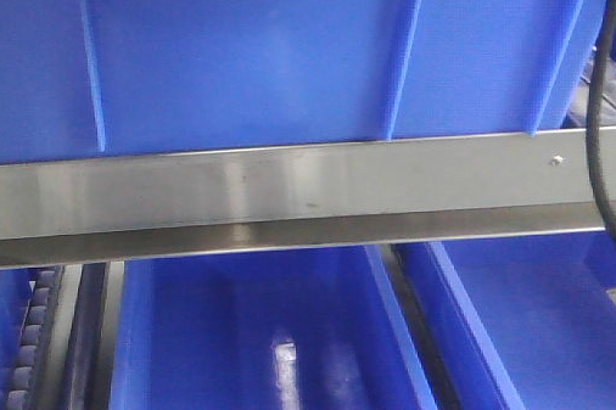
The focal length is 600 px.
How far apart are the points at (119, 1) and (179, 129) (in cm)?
9.6
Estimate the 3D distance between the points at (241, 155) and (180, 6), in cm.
11.7
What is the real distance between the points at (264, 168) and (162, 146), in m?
0.073
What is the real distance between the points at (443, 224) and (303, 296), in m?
0.543
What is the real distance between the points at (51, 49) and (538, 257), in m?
0.959
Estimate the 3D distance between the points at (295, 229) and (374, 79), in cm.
15.2
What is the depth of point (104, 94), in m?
0.377
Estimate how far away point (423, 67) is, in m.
0.388
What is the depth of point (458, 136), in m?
0.418
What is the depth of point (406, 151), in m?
0.422
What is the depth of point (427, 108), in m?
0.405
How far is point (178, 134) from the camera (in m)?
0.401
